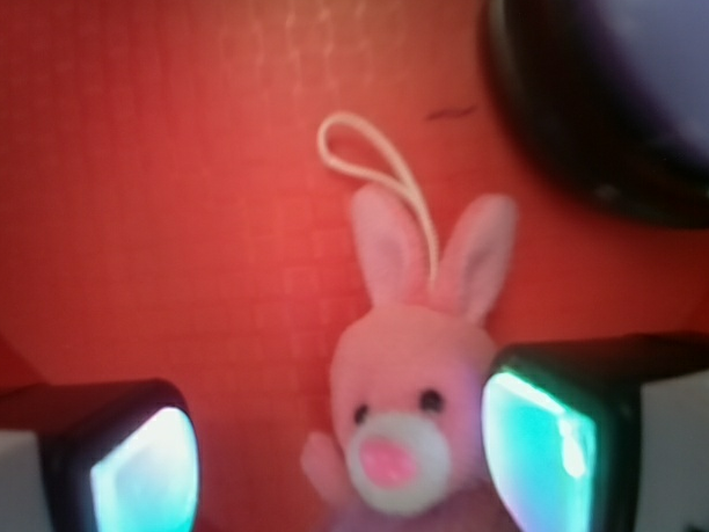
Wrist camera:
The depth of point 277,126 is 87 mm.
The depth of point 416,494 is 60 mm.
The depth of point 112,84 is 89 mm.
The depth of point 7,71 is 90 mm.
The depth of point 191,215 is 90 mm.
